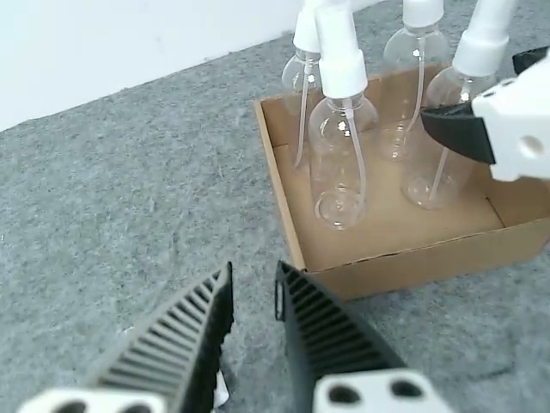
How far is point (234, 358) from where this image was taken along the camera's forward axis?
25.4 centimetres

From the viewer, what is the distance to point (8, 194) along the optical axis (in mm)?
367

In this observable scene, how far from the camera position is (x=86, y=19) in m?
0.399

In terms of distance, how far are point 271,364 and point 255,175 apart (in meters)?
0.157

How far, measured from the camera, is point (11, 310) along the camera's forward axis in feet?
0.980

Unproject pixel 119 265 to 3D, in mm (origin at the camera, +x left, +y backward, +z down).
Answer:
(123, -307, 43)

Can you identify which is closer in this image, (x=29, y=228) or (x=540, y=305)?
(x=540, y=305)

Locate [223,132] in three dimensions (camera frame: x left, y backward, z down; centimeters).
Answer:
(5.0, -37.6, -7.6)

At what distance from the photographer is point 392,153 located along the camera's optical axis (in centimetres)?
34.1

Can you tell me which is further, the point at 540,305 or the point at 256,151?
the point at 256,151

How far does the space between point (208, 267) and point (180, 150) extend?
0.129m

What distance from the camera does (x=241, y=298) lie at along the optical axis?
27.7 centimetres

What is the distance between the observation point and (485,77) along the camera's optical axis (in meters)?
0.235

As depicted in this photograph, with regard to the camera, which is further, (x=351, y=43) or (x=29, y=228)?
(x=29, y=228)

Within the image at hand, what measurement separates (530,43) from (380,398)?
0.461 m

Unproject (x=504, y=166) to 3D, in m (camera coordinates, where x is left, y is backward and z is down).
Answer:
(-0.103, -0.175, -0.020)

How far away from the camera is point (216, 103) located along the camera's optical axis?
0.405 metres

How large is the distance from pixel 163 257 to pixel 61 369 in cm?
10.1

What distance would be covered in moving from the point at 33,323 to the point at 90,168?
147 millimetres

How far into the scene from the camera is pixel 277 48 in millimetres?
446

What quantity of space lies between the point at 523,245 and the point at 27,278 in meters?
0.362
